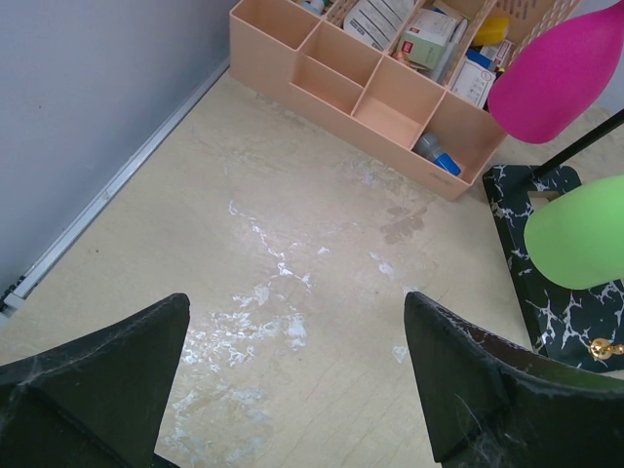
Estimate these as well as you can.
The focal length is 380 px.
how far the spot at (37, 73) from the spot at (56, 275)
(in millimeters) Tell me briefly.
I get 179 mm.

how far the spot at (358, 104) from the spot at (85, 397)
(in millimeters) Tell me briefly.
I get 424 mm.

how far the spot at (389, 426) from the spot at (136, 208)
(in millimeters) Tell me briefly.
I get 336 mm.

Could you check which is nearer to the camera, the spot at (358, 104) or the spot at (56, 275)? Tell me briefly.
It looks like the spot at (56, 275) is nearer.

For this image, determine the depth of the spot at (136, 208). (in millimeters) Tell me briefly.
Estimated at 394 mm.

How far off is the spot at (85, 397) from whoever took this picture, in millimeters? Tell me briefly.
Roughly 80 mm.

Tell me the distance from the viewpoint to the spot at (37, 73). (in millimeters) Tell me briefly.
Roughly 282 mm.

